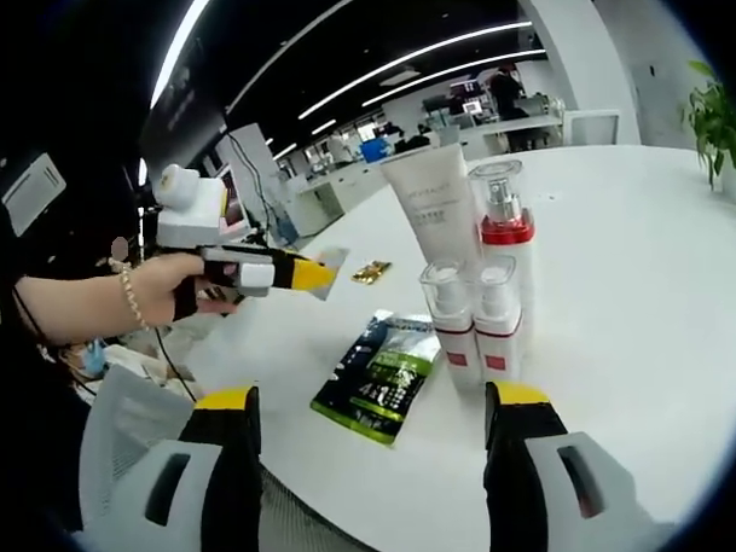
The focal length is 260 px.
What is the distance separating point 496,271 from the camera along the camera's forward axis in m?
0.132

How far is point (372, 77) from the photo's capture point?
148.93 inches

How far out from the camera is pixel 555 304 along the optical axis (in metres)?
0.224

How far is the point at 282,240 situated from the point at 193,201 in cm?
378.4

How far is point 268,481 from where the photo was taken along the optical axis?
181 millimetres

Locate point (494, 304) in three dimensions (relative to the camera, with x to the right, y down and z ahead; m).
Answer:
(0.073, 0.017, 0.134)

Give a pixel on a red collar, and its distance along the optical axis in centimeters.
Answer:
(506,231), 14.8 centimeters

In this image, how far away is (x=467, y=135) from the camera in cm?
195.2

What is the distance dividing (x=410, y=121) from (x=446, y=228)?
540.6 cm

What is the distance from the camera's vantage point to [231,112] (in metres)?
3.187

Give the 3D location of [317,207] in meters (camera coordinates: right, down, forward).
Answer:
(-0.768, -1.041, 3.730)

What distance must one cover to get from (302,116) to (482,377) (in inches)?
222.44

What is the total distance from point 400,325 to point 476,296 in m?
0.176

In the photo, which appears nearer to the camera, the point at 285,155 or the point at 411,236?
the point at 411,236

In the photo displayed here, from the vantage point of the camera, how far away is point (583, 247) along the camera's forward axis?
0.875 ft

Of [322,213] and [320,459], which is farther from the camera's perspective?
[322,213]

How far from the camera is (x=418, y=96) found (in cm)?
410.8

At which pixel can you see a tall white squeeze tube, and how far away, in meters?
[433,221], 0.181 meters

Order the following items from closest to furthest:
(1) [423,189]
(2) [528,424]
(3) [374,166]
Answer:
(2) [528,424] < (1) [423,189] < (3) [374,166]
